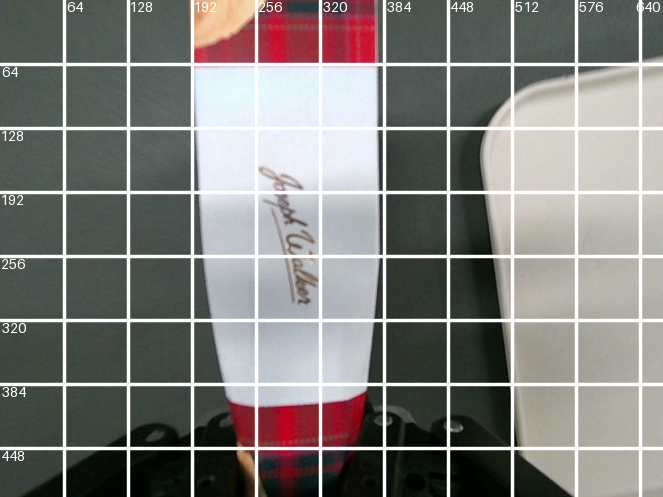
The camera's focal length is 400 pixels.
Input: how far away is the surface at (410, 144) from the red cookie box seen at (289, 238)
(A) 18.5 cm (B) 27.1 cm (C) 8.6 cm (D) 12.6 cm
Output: (D) 12.6 cm
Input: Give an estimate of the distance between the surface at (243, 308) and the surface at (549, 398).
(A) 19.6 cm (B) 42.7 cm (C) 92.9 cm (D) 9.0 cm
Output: (A) 19.6 cm
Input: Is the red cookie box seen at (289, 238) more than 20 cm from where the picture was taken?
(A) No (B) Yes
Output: (A) No
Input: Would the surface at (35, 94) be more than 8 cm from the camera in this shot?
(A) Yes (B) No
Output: (A) Yes
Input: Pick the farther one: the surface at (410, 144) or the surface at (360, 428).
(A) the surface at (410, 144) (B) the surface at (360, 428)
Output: (A) the surface at (410, 144)
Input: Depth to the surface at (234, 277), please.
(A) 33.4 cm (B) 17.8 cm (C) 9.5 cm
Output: (C) 9.5 cm
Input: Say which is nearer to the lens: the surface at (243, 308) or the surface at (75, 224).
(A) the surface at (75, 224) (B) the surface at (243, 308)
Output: (B) the surface at (243, 308)
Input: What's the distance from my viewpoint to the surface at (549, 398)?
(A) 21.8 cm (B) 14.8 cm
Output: (A) 21.8 cm
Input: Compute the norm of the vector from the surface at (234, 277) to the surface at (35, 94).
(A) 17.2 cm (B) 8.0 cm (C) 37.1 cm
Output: (A) 17.2 cm
